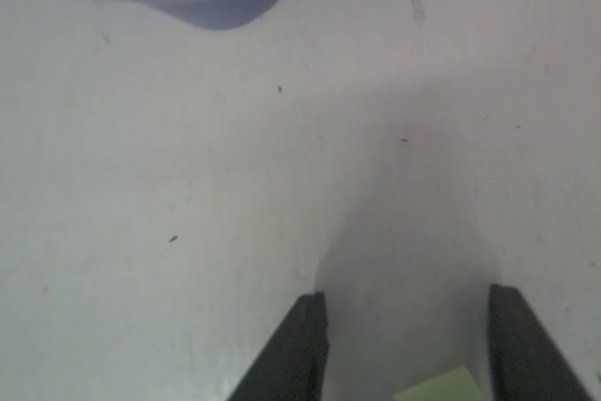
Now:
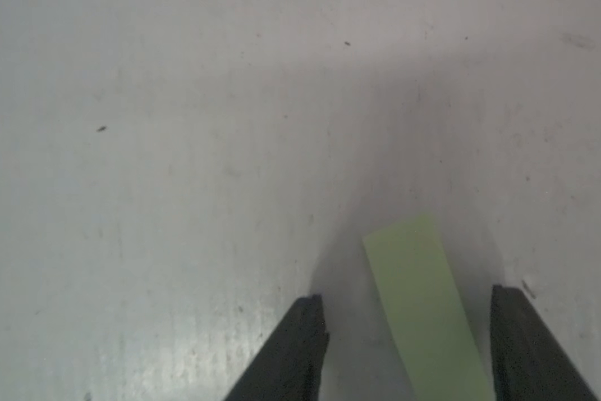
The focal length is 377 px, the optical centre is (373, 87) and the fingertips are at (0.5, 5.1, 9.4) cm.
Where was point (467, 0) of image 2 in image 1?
[517, 91]
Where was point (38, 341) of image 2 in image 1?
out of view
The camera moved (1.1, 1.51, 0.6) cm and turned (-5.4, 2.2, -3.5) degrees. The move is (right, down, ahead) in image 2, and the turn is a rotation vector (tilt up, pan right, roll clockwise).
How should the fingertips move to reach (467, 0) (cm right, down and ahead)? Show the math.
Match in image 1: (517, 91)
Lens distortion: small, but non-square pixels can throw off triangulation
Estimated depth ≈ 10.3 cm
Right of the camera ≈ 2.6 cm
Down from the camera ≈ -2.2 cm
From the fingertips = (right, down, depth) - fingertips = (2.6, -2.2, 10.3) - (0.5, 5.1, 9.4) = (2.1, -7.3, 0.9) cm
Between the fingers? no
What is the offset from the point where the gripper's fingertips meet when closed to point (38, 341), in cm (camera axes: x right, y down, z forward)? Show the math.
Match in image 1: out of view, so can't triangulate
Estimated depth ≈ 9.4 cm
Right of the camera ≈ -8.4 cm
Down from the camera ≈ 5.9 cm
From the fingertips = (right, down, depth) - fingertips = (-8.4, 5.9, 9.4) - (0.5, 5.1, 9.4) = (-8.9, 0.8, 0.0) cm
Between the fingers? no
